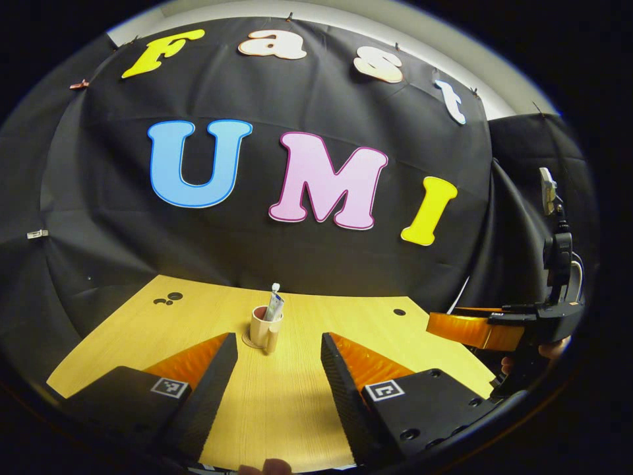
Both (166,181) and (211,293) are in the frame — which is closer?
(166,181)

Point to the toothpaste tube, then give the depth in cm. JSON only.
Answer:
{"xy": [275, 306], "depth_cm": 43.7}

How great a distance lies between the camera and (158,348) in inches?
12.41

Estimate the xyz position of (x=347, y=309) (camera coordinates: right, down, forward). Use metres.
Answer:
(0.124, 0.302, 0.750)

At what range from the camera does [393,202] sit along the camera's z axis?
0.719m

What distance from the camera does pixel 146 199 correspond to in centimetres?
49.2

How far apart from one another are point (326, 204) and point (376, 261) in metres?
0.330

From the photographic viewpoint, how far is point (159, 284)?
1.904 feet

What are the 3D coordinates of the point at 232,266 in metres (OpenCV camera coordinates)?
(-0.290, 0.114, 0.683)

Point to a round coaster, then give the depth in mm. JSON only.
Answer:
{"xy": [248, 342], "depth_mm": 456}

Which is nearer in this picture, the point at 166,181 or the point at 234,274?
the point at 166,181

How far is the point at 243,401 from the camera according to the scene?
0.867ft

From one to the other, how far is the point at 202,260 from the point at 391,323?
0.729 meters

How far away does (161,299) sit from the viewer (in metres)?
0.499

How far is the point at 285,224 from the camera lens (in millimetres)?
646

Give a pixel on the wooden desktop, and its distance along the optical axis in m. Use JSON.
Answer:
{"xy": [151, 330], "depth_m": 0.361}

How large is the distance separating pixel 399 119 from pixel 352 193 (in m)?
0.380

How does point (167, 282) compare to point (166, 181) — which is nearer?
point (166, 181)

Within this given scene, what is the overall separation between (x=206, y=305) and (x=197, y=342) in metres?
0.184

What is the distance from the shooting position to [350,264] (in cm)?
76.9
